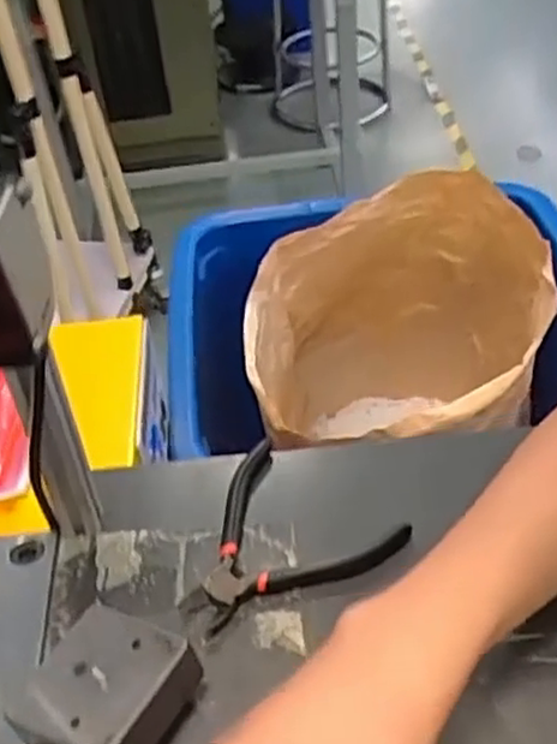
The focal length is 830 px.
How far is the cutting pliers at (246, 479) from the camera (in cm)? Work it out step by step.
Edge pixels: (273, 454), (180, 608)
Real span across the line of sight ~ 9.4 cm
Span in pixels = sqrt((273 - 180)**2 + (608 - 454)**2) = 180 px
Depth = focal length * real span / span in pixels = 830 * 9.4 / 180 = 43.3 cm
